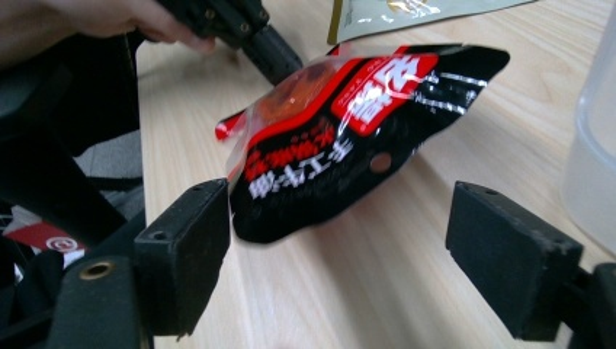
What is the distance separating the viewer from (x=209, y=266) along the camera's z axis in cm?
8.2

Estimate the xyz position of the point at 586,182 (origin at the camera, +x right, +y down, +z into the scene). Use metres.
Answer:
(0.098, 0.003, 0.110)

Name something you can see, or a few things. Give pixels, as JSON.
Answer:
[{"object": "red-black packet", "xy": [349, 124]}]

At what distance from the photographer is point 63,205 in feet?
1.156

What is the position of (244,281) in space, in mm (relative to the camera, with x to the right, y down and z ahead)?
(-32, 54, 160)

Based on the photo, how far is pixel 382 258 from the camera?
144mm

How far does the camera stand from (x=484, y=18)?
0.210m

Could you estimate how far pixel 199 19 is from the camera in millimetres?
193

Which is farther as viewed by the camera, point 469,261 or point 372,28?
point 372,28

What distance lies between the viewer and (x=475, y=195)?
0.085 meters

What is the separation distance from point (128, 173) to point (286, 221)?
1336mm

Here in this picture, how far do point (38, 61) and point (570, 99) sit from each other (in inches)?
15.16

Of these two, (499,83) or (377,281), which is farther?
(499,83)

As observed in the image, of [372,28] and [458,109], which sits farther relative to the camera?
[372,28]

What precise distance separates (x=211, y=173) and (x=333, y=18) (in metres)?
0.166

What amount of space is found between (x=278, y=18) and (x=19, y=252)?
1136mm

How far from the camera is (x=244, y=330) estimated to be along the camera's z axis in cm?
14.6

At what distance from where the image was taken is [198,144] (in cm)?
23.3
